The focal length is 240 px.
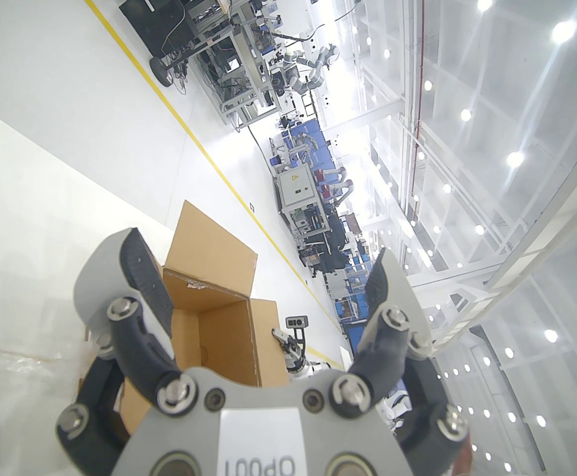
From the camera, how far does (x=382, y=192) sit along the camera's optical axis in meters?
7.054

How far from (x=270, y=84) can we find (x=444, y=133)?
409.0 cm

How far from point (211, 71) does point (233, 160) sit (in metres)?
1.435

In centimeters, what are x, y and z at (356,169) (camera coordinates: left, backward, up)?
(-201.5, -710.2, 204.2)

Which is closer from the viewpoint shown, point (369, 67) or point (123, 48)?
point (123, 48)

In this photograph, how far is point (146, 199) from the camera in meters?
1.406

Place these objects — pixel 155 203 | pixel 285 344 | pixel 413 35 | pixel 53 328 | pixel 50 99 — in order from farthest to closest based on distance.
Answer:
pixel 413 35 > pixel 155 203 > pixel 50 99 > pixel 285 344 > pixel 53 328

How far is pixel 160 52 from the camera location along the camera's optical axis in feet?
6.271

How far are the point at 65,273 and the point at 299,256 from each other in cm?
514.1

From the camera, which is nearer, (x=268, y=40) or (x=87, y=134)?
(x=87, y=134)

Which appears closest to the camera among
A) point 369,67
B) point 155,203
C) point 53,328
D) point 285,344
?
point 53,328

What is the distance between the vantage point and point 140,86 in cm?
166.2

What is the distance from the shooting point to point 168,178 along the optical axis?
5.533 feet

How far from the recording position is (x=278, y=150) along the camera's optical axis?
20.353 ft

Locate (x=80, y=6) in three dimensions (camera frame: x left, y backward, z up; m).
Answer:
(1.321, -1.211, 1.495)

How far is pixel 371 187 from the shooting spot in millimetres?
7182

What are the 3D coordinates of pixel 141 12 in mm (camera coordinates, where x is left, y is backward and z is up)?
(1184, -1658, 1841)

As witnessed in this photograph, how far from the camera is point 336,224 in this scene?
548.0 cm

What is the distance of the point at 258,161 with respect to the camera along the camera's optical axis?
466.9 cm

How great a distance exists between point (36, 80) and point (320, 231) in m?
4.882

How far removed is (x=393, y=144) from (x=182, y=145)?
6432 millimetres

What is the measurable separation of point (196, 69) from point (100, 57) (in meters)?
1.946

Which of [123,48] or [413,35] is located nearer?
[123,48]
